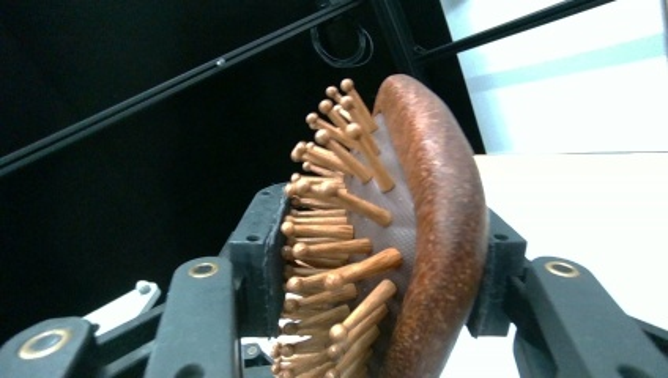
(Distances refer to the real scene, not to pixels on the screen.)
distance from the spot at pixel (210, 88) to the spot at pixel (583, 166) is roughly 107.9 cm
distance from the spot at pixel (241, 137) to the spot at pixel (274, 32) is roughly 39.0 cm
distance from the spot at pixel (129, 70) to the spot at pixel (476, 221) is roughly 123.4 cm
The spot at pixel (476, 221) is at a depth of 6.8 cm.
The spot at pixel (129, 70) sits 104.5 cm from the camera.
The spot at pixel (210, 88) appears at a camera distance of 115.7 cm.
